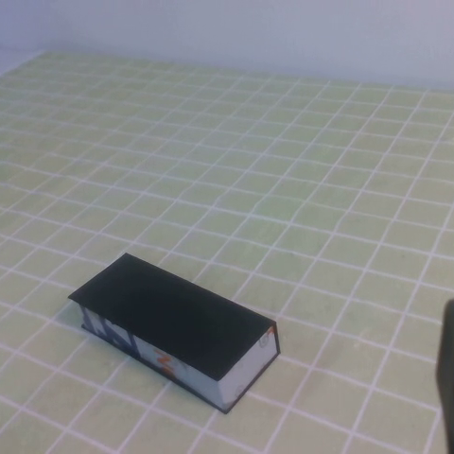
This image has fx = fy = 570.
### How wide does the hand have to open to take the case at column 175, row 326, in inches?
2.8 in

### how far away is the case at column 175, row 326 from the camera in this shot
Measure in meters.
0.422 m from the camera.

